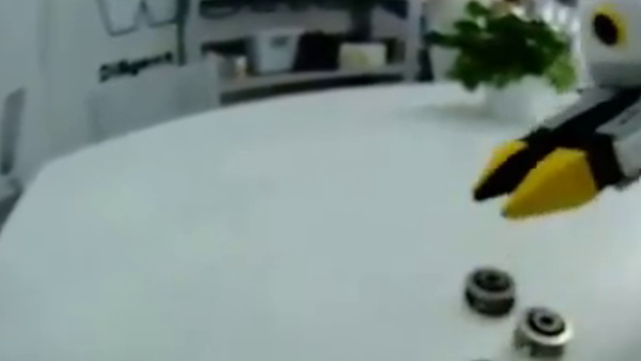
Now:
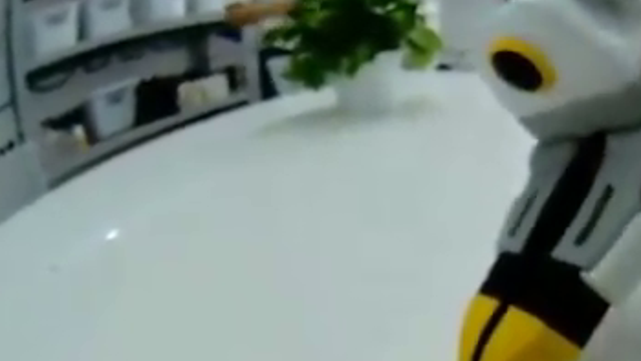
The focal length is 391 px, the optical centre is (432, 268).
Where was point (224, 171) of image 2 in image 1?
[391, 136]
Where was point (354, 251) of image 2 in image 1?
[476, 208]
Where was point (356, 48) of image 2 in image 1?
[507, 68]
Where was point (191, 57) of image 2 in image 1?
[353, 21]
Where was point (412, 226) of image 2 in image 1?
hidden
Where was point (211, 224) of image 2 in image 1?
[385, 169]
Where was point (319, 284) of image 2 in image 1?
[452, 218]
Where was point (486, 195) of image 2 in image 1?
hidden
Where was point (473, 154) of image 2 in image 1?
hidden
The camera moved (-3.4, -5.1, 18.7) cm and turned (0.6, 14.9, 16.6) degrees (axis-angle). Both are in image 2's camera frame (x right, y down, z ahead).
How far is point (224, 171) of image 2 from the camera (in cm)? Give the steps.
Same point in image 1: (391, 136)
Lens distortion: too large to triangulate
Estimated depth ≈ 47.8 cm
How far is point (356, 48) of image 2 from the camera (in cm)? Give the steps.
Same point in image 1: (507, 68)
Lens distortion: too large to triangulate
Estimated depth ≈ 63.1 cm
